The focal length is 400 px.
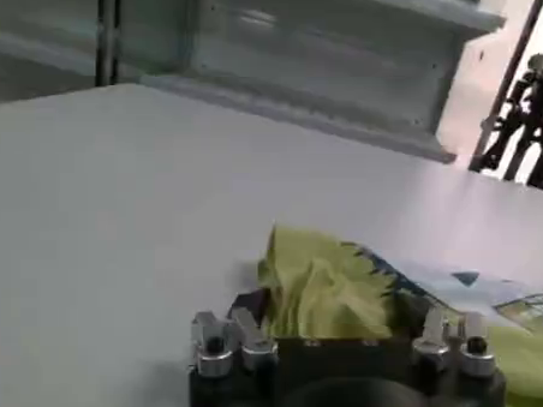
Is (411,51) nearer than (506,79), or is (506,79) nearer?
(506,79)

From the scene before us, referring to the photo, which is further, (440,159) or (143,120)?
(440,159)

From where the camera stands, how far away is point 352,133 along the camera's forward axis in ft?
3.553

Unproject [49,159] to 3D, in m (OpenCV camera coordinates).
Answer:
(-0.183, -0.037, 0.347)

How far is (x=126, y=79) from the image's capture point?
1075 mm

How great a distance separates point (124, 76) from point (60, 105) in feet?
2.013

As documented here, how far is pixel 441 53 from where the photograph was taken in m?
1.292

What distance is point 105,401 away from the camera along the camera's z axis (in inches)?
6.03

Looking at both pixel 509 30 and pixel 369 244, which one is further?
pixel 509 30

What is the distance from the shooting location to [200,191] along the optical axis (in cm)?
35.0

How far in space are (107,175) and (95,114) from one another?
18.9 centimetres

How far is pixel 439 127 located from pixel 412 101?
0.135m

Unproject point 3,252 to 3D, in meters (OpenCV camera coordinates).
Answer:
(-0.141, 0.026, 0.223)

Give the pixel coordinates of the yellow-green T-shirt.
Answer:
(315, 295)

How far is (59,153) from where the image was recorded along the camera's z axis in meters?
0.365

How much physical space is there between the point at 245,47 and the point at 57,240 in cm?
127.0

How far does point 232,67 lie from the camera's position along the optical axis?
1.413 m

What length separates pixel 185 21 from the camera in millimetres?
1355
